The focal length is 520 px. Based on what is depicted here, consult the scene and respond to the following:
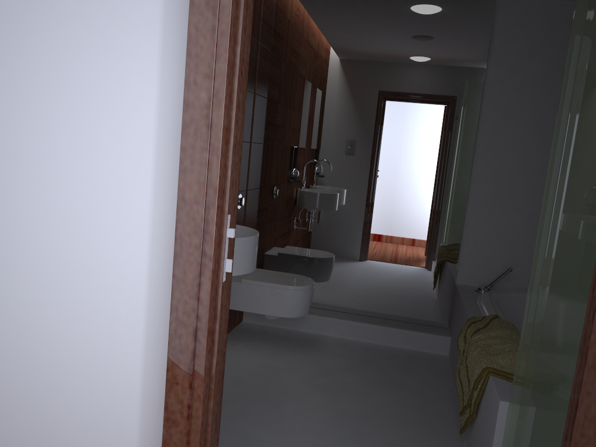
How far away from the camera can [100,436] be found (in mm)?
1156

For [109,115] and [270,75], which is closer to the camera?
[109,115]

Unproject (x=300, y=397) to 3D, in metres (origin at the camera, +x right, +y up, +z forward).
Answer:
(0.01, -0.90, 2.66)

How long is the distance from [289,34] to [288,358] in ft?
7.09

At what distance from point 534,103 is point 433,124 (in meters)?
0.64

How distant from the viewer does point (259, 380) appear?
9.21 feet

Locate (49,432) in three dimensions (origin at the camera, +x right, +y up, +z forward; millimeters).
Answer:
(-569, -479, 1183)

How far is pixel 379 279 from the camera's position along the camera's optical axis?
143 inches

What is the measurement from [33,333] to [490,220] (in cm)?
298

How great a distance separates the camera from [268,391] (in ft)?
8.83

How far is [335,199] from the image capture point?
3629 mm

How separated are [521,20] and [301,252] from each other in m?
2.09

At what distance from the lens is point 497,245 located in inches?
136

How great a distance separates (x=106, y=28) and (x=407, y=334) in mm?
2923

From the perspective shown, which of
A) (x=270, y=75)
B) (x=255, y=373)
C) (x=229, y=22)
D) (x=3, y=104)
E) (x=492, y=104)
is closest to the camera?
(x=229, y=22)

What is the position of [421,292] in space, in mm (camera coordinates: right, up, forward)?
(855, -479, 3585)

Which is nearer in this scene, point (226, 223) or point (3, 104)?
point (226, 223)

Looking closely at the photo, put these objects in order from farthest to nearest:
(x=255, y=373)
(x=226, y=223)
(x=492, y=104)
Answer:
1. (x=492, y=104)
2. (x=255, y=373)
3. (x=226, y=223)

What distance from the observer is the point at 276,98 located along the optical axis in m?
3.63

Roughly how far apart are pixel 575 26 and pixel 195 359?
1514mm

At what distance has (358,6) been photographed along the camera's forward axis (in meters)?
3.44

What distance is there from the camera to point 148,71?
3.37 feet

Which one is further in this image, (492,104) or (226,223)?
(492,104)
